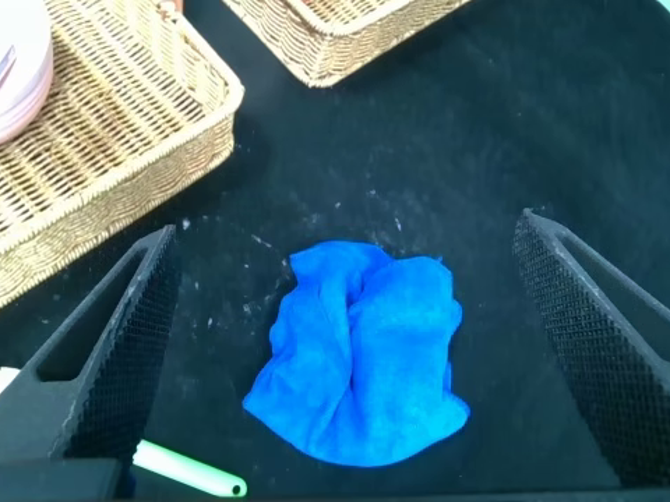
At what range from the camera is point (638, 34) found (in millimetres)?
600

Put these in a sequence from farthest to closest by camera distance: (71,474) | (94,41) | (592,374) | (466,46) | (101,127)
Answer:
(466,46) → (94,41) → (101,127) → (592,374) → (71,474)

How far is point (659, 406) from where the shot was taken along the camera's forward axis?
2.90 inches

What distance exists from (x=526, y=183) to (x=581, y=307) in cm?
39.6

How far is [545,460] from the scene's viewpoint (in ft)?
1.15

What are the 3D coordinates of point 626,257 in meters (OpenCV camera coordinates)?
(0.284, 0.006, 0.454)

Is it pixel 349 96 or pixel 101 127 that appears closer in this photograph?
pixel 101 127

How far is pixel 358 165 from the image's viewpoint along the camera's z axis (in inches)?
16.06

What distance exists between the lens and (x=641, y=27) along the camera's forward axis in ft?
1.99

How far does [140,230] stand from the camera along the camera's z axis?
33.1 centimetres

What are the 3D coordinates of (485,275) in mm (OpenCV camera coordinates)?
(130, 21, 400)

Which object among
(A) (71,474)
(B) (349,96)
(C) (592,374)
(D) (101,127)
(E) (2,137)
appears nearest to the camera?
(A) (71,474)

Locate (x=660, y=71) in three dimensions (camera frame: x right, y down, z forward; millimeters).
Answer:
(407, -224, 581)

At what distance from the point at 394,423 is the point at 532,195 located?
27.8cm

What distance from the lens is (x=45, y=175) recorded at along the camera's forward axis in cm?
31.9

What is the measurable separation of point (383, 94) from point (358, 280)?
215 mm

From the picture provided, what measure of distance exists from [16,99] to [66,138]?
7.0 cm

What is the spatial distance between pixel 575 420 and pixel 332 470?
0.674 feet

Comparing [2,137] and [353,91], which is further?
[353,91]

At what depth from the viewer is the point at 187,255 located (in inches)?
13.14

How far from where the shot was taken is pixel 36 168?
0.32 meters

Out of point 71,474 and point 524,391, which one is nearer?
point 71,474

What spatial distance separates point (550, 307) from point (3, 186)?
0.35 metres
